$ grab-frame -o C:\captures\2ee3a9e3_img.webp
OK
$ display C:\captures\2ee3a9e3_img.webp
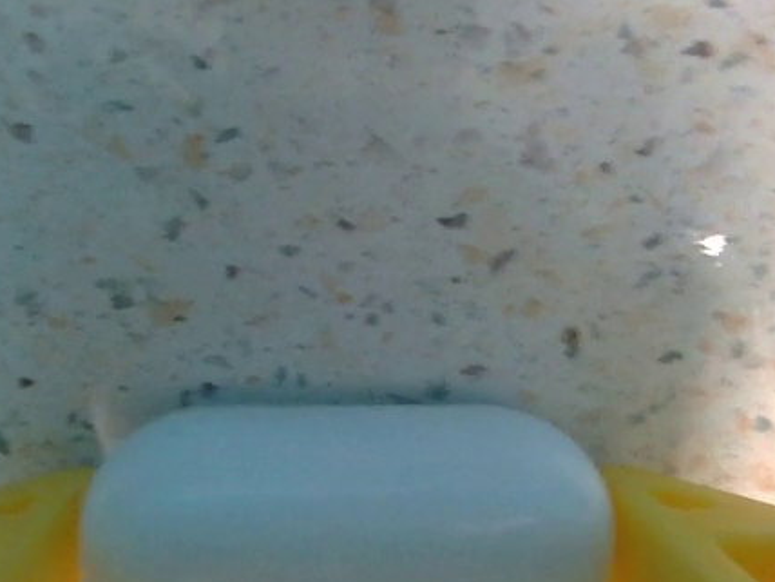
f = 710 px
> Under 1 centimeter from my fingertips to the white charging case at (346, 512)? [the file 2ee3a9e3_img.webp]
No
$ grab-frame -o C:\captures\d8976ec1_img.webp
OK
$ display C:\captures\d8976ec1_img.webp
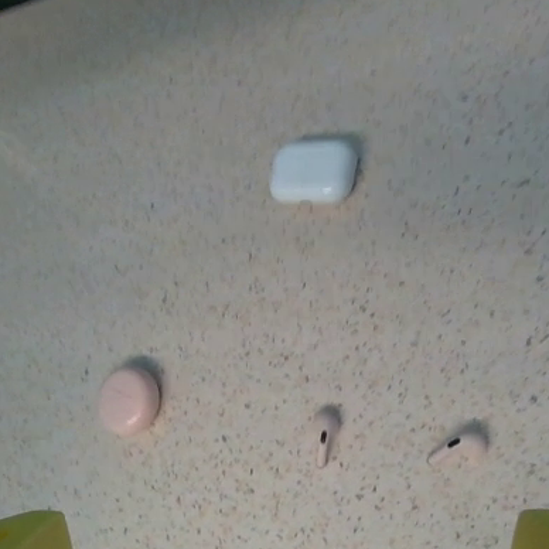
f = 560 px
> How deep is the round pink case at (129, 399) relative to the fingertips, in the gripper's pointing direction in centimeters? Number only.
25
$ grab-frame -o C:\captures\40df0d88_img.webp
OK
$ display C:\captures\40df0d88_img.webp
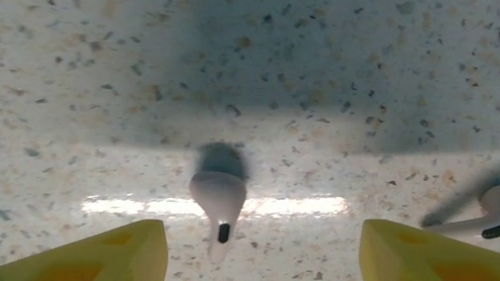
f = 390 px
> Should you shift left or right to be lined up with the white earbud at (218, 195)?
left
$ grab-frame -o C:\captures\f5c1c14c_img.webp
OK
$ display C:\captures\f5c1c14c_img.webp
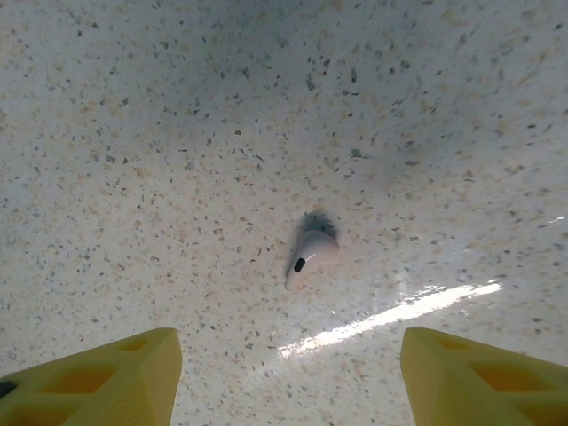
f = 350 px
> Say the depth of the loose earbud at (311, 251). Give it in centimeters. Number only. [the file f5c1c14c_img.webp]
14
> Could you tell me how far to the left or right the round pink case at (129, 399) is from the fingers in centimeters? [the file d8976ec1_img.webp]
left by 11
